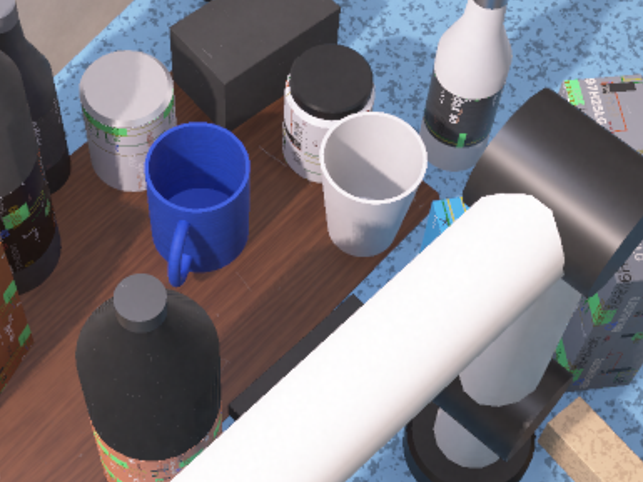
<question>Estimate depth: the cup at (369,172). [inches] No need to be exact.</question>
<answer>about 45 inches</answer>
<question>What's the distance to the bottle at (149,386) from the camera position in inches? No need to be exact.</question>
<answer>about 32 inches</answer>
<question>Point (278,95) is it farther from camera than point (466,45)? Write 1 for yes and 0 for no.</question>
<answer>1</answer>
